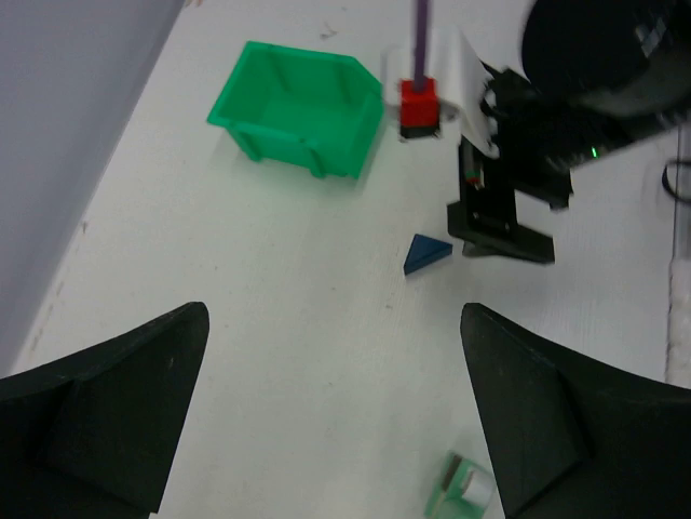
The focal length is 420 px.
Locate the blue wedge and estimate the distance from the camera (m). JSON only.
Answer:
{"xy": [428, 255], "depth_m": 0.436}

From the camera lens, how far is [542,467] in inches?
3.36

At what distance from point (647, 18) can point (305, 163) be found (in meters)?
0.400

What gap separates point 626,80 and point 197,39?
642mm

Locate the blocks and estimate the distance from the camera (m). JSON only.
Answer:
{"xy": [464, 486], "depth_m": 0.300}

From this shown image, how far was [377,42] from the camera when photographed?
573 millimetres

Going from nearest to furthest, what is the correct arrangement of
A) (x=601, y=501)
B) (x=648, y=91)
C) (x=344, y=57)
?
(x=601, y=501)
(x=648, y=91)
(x=344, y=57)

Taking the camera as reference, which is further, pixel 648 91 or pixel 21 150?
pixel 21 150

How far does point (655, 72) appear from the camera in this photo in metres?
0.162

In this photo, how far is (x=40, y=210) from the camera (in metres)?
0.540

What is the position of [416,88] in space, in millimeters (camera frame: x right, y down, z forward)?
(35, -95, 228)

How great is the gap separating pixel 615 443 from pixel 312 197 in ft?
1.552

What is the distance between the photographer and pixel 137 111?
1.987 feet

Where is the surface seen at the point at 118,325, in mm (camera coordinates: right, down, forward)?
(-280, 75, 499)

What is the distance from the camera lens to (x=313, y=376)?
44.4 centimetres

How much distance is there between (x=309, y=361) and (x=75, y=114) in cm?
46.4

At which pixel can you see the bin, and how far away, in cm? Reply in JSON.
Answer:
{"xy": [297, 109], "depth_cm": 55.8}

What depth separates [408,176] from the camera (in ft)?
1.643

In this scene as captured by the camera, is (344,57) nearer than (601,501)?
No

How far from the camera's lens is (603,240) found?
0.440 meters
